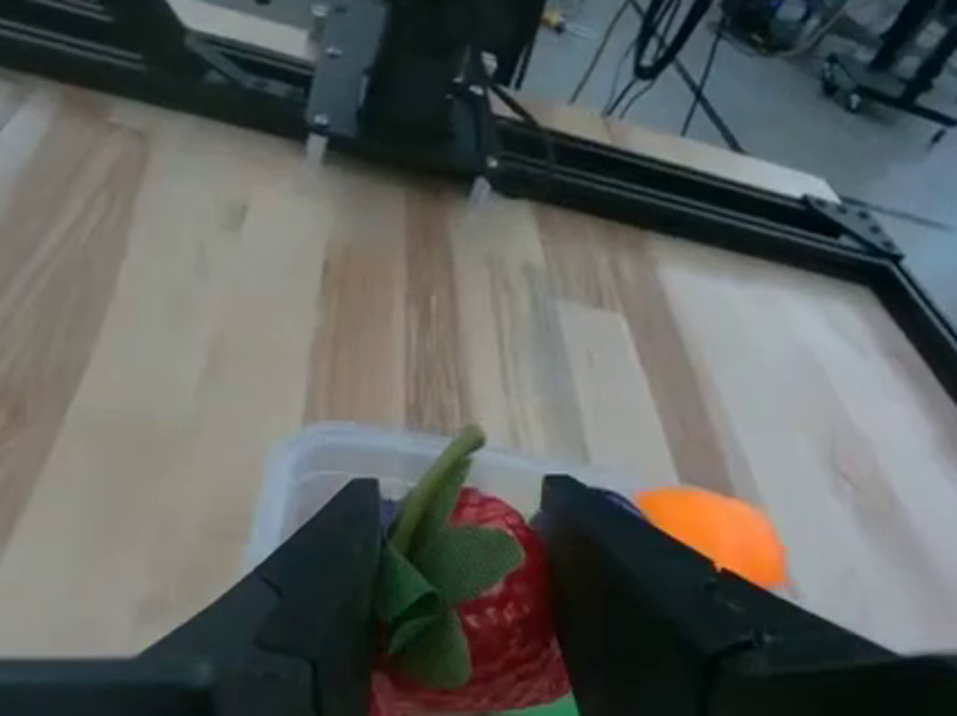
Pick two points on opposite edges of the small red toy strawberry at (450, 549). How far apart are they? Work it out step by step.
Physical span ≈ 3.3 cm
Endpoints: (439, 458), (471, 712)
Apparent span = √((471 - 439)² + (712 - 458)²) = 256 px
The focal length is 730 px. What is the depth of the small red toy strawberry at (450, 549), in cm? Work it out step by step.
Depth = focal length × physical span / apparent span = 730 × 3.3 / 256 = 9.4 cm
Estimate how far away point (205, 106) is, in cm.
44.5
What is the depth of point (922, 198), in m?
3.402
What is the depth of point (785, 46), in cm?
464.7
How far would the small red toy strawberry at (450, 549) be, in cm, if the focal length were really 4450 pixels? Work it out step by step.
Depth = focal length × physical span / apparent span = 4450 × 3.3 / 256 = 57.4 cm
